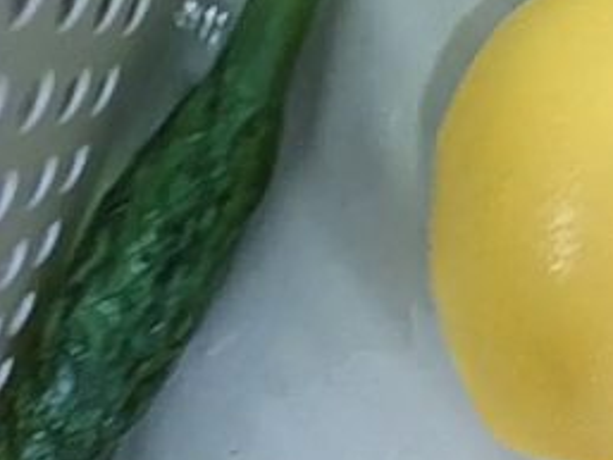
[INFO] further back: the spot at pixel (299, 451) or the spot at pixel (597, 294): the spot at pixel (299, 451)
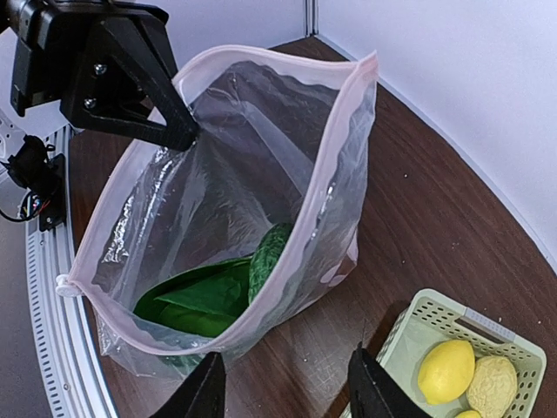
[INFO] further back: the spot at pixel (114, 286) or the spot at pixel (503, 282): the spot at pixel (503, 282)
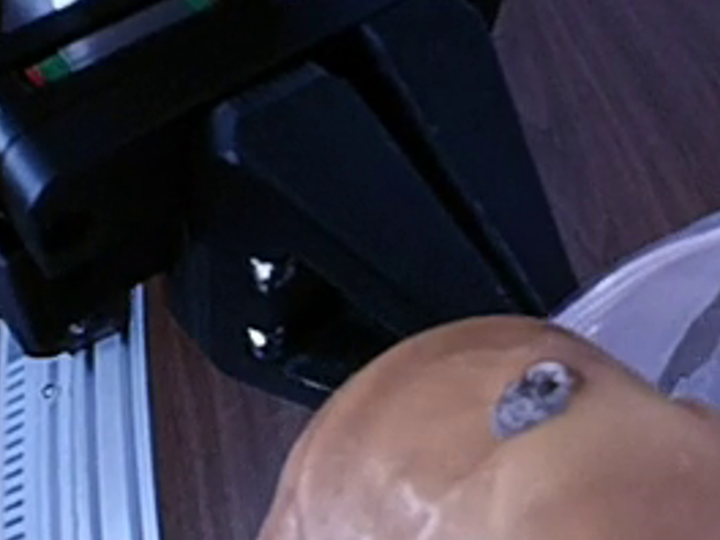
[INFO] further back: the spot at pixel (505, 151) or the spot at pixel (470, 516): the spot at pixel (505, 151)
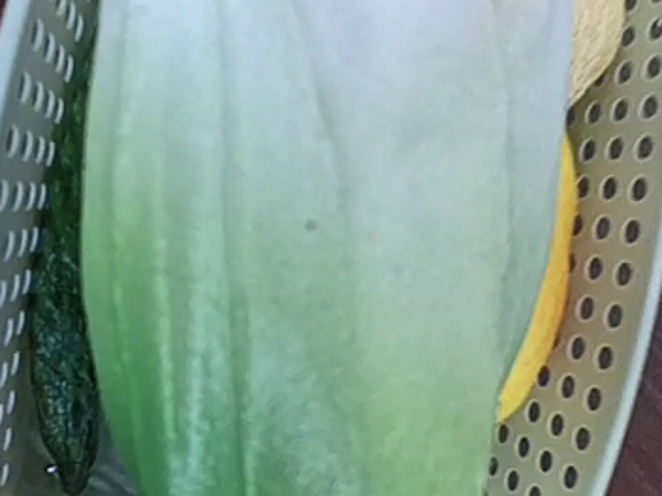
[INFO] further back: the spot at pixel (19, 53) or the spot at pixel (10, 453): the spot at pixel (10, 453)
